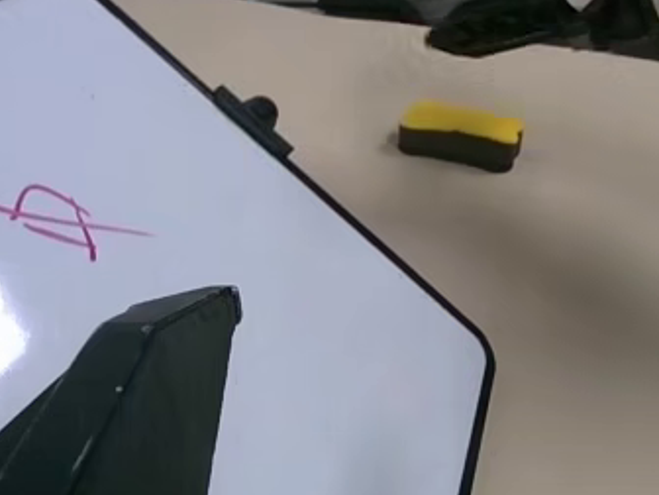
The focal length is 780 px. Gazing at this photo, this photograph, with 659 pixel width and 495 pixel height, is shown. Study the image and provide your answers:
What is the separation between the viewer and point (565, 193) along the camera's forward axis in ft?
1.32

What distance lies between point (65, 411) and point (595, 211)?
1.178ft

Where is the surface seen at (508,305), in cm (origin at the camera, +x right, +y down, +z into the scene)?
(7.7, 2.5, 32.2)

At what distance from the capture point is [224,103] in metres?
0.27

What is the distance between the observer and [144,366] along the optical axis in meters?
0.07

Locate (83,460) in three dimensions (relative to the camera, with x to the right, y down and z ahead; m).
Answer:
(-0.019, 0.017, 0.064)

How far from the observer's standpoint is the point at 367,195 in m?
0.40

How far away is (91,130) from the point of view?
22.3cm

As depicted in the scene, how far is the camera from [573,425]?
267mm

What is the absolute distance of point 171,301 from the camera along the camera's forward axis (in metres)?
0.10

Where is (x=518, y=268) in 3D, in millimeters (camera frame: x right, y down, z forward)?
(86, 10, 344)

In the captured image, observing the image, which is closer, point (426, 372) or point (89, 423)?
point (89, 423)

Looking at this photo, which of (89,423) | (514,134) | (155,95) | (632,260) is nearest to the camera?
(89,423)

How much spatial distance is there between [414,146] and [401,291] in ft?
0.60

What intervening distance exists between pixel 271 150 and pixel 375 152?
17.8 centimetres

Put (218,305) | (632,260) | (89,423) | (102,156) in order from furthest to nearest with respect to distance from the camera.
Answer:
(632,260) → (102,156) → (218,305) → (89,423)

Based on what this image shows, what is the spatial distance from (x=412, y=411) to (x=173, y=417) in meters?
0.17

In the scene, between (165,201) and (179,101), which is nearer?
(165,201)

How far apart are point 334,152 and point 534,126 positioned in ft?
0.44

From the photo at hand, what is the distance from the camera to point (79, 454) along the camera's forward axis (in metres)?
0.07

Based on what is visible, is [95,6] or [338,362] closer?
[338,362]

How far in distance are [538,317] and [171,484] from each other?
0.842 feet

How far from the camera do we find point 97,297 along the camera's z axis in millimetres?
192
